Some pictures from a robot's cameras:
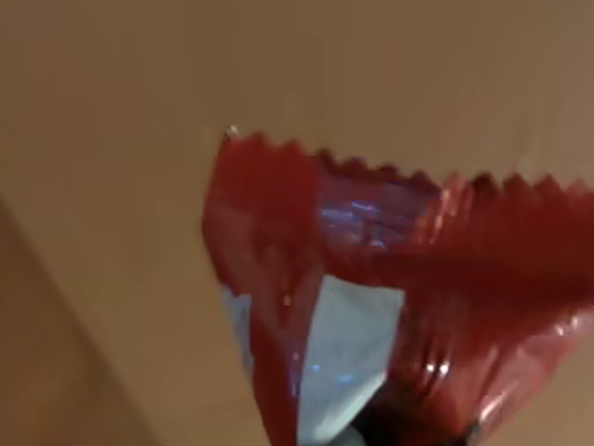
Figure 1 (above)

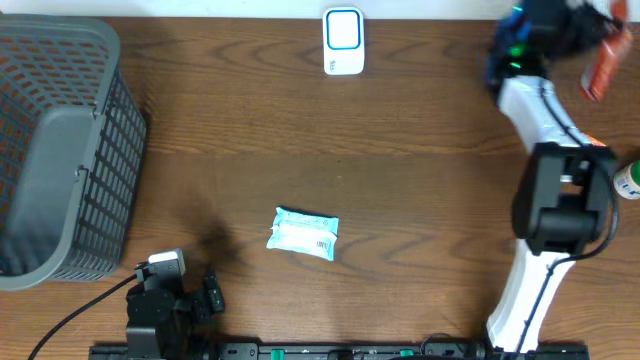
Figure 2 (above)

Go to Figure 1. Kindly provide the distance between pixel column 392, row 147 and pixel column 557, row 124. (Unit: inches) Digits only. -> 4.2
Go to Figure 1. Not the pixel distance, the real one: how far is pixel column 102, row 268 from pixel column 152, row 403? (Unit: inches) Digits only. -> 4.7
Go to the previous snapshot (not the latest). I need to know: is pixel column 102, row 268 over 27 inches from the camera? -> no
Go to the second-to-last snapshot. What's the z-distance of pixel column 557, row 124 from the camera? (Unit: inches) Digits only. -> 14.7
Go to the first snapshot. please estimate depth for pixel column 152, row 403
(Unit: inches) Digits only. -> 19.6
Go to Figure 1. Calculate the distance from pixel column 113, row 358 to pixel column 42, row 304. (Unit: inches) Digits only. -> 2.6
